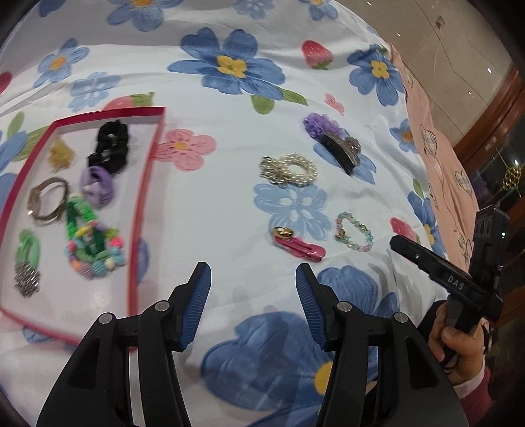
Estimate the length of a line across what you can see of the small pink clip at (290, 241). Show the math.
Actual size ~ 6.0 cm
Edges: (273, 231), (321, 259)
Size in the image = sqrt((321 - 273)**2 + (259 - 231)**2) = 56 px
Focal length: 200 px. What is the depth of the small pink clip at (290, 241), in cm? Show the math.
Distance = focal length * actual size / size in the image = 200 * 6.0 / 56 = 21.4 cm
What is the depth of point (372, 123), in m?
0.527
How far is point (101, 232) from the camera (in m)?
0.148
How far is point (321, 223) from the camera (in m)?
0.249
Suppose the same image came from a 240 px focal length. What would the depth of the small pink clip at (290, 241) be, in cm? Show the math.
Distance = focal length * actual size / size in the image = 240 * 6.0 / 56 = 25.7 cm
